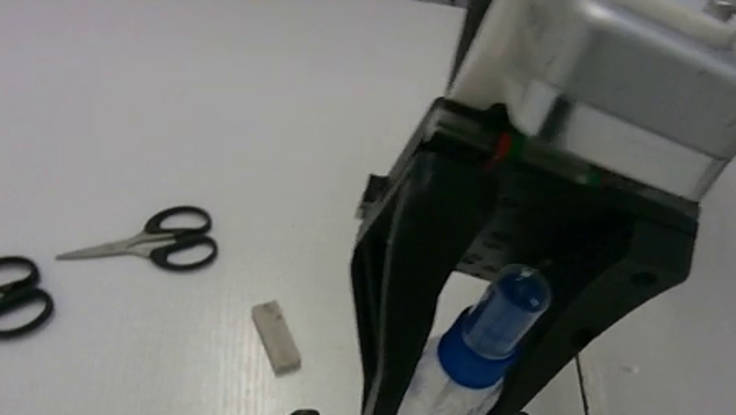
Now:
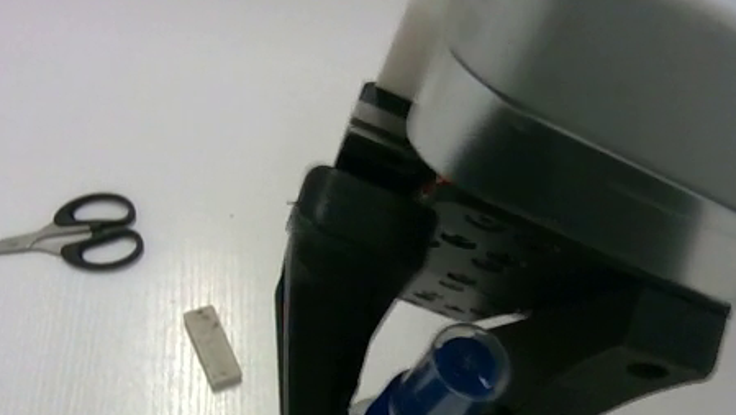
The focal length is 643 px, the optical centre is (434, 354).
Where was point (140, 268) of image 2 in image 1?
[215, 269]
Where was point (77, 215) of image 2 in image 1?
[163, 225]
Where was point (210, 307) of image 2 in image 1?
[274, 302]
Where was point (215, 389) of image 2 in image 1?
[278, 373]
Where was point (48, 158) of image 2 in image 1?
[139, 178]
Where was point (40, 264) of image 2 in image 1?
[132, 266]
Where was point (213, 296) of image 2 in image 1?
[277, 293]
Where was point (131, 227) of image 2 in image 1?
[208, 234]
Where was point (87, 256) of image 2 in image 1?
[171, 259]
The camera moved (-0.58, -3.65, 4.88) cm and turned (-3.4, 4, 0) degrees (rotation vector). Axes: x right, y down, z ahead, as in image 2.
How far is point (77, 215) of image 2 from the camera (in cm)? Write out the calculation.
Match in image 1: (163, 225)
Lens distortion: small
With the camera's turn undone = (163, 225) rotated by (3.4, -4, 0) degrees = (104, 180)
Shift in y = 180 - 215 = -35 px
Pixels from centre = 180 - 354 = -174 px
Depth = (focal length * move down - pixels from centre * move ahead) / shift = (643 * (-3.65) - (-174) * 4.88) / (-35) = (-2346.95 - (-849.12)) / (-35) = -1497.83 / (-35) = 42.8 cm
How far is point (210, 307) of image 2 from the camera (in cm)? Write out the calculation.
Match in image 1: (274, 302)
Lens distortion: small
With the camera's turn undone = (274, 302) rotated by (3.4, -4, 0) degrees = (224, 262)
Shift in y = 262 - 307 = -45 px
Pixels from centre = 262 - 354 = -92 px
Depth = (focal length * move down - pixels from centre * move ahead) / shift = (643 * (-3.65) - (-92) * 4.88) / (-45) = (-2346.95 - (-448.96)) / (-45) = -1897.99 / (-45) = 42.2 cm
